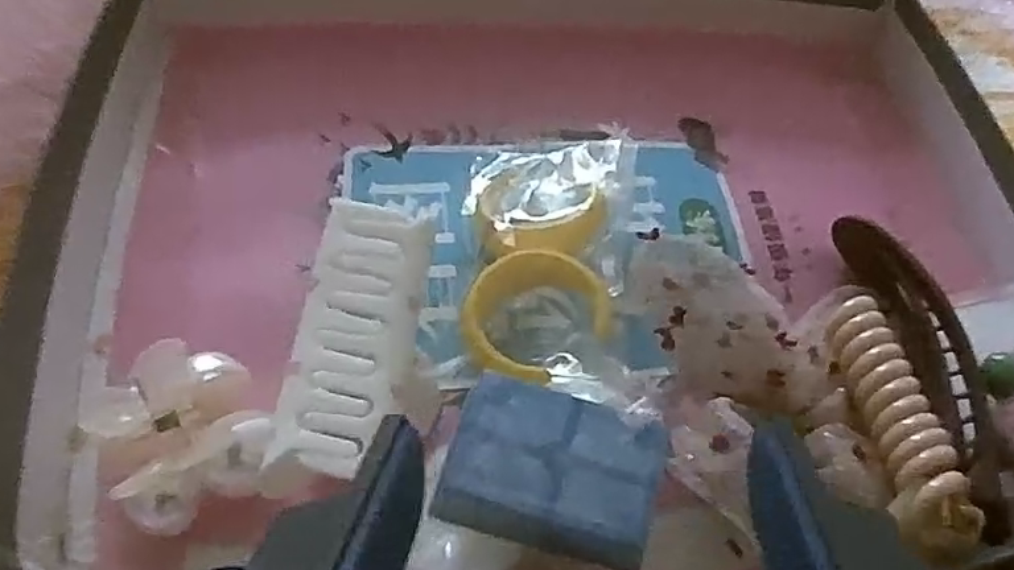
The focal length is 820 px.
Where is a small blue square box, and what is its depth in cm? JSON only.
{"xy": [549, 470], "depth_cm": 15.4}
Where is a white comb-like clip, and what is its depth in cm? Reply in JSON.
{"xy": [351, 356], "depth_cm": 17.1}
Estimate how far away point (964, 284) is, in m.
0.26
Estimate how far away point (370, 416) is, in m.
0.16
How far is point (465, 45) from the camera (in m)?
0.29
